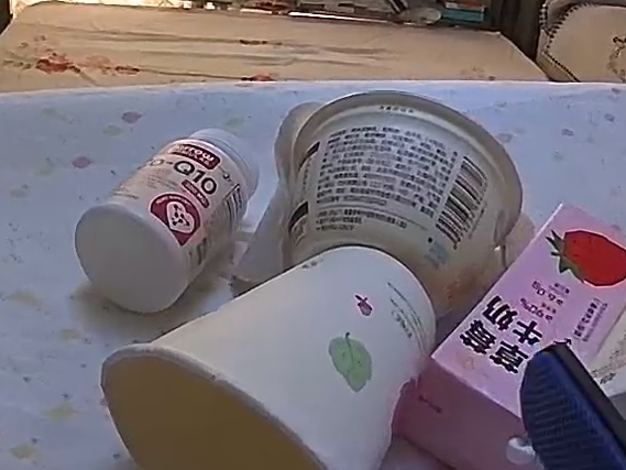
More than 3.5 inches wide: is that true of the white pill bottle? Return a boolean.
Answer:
False
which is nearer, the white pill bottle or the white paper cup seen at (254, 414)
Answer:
white paper cup
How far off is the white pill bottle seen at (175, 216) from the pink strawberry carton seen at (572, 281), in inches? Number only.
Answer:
5.9
